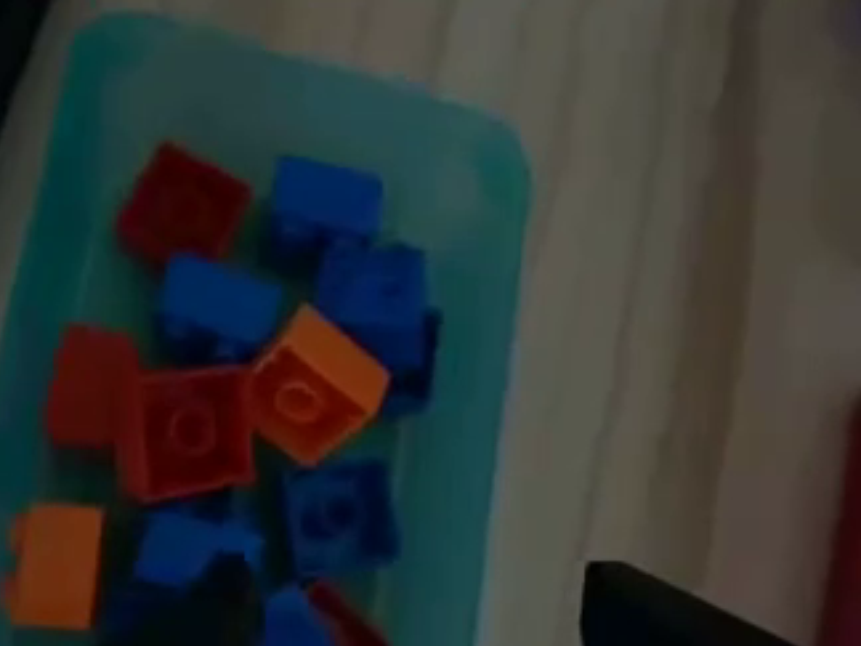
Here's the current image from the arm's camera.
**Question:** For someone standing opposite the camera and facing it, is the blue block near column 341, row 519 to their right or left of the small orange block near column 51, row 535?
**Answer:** left

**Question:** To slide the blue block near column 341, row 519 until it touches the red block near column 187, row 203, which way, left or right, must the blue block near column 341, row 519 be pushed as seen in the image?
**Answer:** left

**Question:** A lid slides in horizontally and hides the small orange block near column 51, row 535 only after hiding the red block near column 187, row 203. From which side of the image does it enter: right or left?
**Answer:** right

